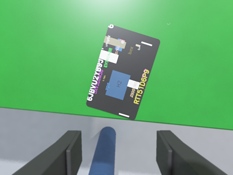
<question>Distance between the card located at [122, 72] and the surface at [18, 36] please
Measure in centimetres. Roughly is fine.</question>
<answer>11 cm.</answer>
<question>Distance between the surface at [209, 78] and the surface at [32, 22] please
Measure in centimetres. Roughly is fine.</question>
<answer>19 cm.</answer>
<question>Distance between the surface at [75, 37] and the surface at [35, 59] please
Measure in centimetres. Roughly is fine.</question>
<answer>5 cm.</answer>
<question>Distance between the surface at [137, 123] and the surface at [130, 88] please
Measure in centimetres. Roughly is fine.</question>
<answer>86 cm.</answer>
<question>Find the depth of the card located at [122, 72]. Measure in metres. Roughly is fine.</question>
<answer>0.19 m.</answer>
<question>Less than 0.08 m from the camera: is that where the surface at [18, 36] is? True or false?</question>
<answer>False.</answer>
